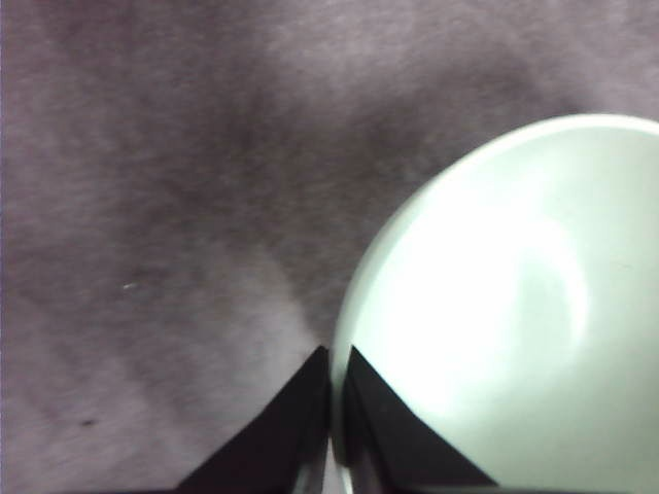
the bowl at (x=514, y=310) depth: 16.2 centimetres.
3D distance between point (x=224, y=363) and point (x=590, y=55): 17.6 centimetres.
